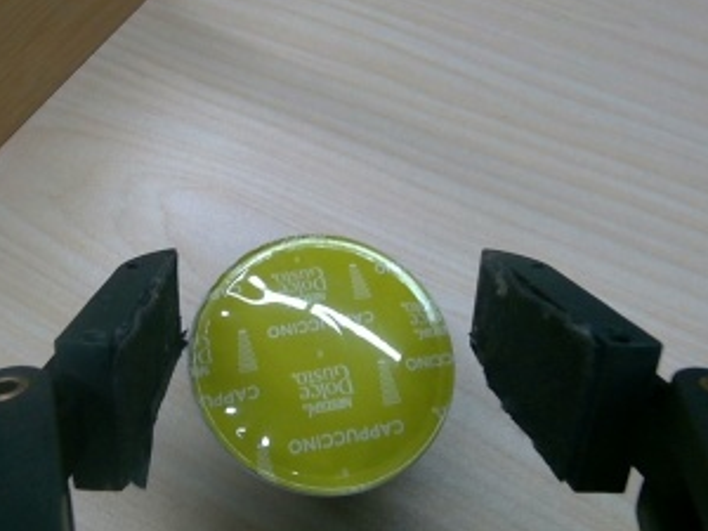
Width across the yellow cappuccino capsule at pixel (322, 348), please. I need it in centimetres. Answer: Roughly 4.3 cm
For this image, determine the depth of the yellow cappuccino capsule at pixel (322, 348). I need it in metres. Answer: Roughly 0.085 m
